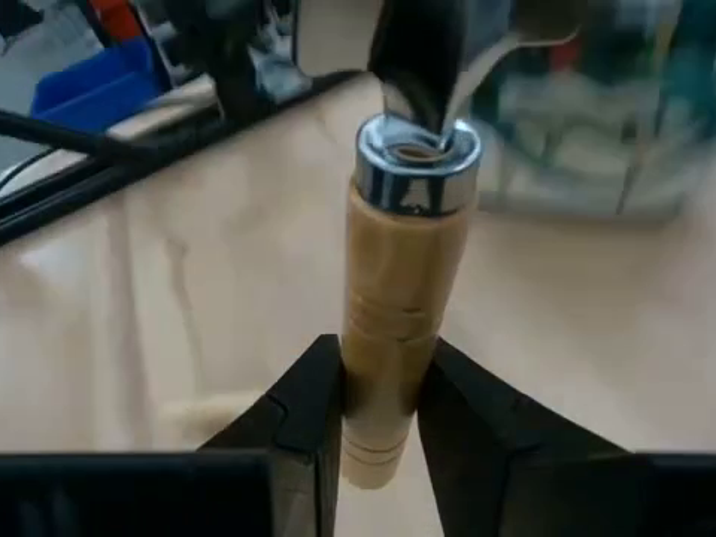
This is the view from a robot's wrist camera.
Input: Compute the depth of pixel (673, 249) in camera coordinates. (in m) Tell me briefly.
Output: Relative to the camera, pixel (673, 249) sits at a depth of 0.336 m.
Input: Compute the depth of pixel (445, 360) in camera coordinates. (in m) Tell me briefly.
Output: Looking through the camera, pixel (445, 360) is about 0.089 m away.
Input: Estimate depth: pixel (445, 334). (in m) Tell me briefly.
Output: From where the picture was taken, pixel (445, 334) is about 0.335 m away.
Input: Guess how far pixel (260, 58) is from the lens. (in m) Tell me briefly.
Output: The distance from the camera to pixel (260, 58) is 0.574 m.
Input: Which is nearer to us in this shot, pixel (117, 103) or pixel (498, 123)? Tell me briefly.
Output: Pixel (117, 103) and pixel (498, 123) differ in depth, and the closer of them is pixel (498, 123).
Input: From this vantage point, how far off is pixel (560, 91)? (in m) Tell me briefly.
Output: From the viewpoint of this photo, pixel (560, 91) is 0.301 m away.
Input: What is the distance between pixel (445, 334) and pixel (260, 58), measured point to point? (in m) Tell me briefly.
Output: The 3D distance between pixel (445, 334) and pixel (260, 58) comes to 0.423 m.
